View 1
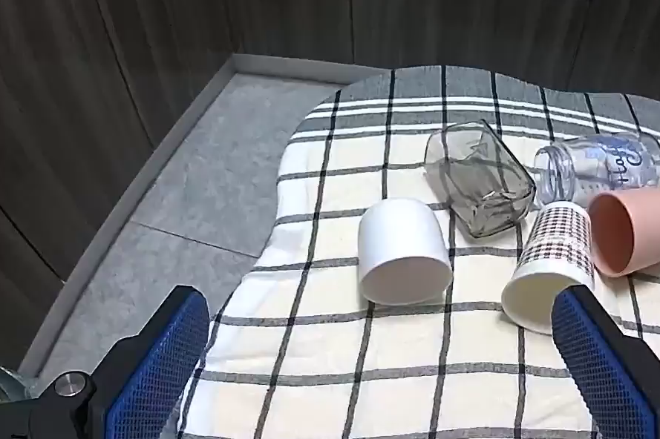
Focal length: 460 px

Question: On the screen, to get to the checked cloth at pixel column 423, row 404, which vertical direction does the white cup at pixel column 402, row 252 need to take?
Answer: Down.

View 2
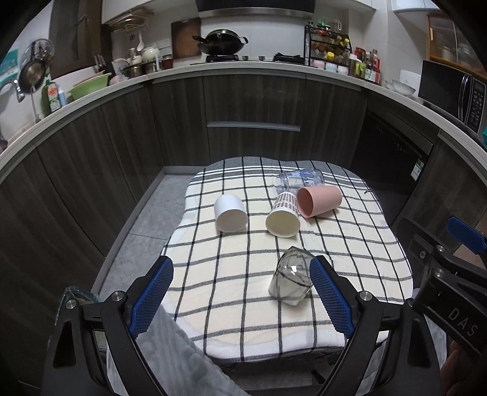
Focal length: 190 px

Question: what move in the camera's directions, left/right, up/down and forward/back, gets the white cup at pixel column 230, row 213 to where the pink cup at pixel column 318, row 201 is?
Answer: 20.0 centimetres right, 2.6 centimetres up, 2.8 centimetres forward.

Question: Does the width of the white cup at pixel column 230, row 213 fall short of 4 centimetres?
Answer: No.

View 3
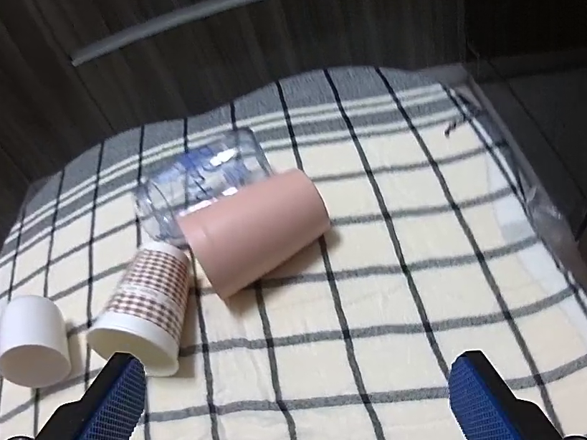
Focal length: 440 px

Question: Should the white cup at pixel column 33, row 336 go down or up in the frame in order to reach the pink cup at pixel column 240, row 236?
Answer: Up.

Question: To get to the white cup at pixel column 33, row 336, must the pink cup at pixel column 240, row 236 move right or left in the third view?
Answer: Left.

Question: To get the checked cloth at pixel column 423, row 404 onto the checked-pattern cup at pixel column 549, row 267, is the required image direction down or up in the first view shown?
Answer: Up.

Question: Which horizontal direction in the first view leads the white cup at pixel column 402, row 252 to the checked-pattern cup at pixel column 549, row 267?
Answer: Right.

